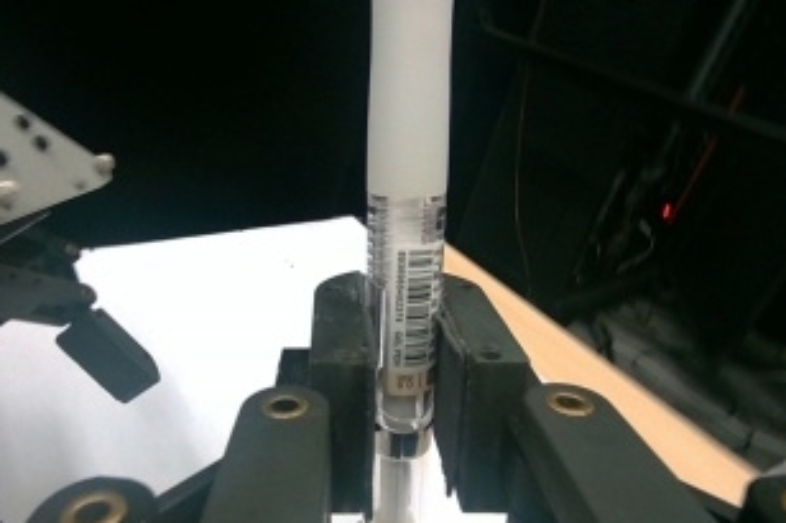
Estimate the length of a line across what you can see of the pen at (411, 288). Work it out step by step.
True size ≈ 1.2 cm
Endpoints: (366, 287), (440, 289)
Size in the image = √((440 − 366)² + (289 − 287)²) = 74 px
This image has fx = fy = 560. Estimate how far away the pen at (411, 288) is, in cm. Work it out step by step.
Depth = focal length × true size ÷ size in the image = 560 × 1.2 ÷ 74 = 9.1 cm
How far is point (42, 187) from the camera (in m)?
0.175
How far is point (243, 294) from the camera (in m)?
0.419
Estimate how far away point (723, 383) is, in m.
1.799
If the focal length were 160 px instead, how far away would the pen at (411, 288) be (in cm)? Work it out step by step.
Depth = focal length × true size ÷ size in the image = 160 × 1.2 ÷ 74 = 2.6 cm
